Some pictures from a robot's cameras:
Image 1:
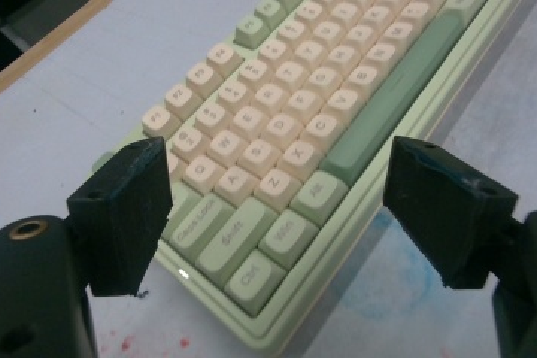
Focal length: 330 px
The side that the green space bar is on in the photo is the right.
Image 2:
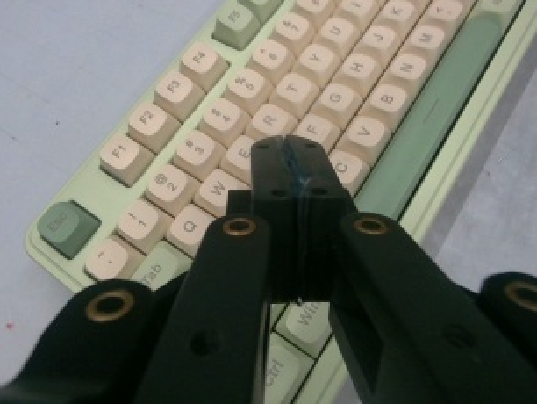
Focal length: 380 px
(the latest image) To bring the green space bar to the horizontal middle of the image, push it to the left.
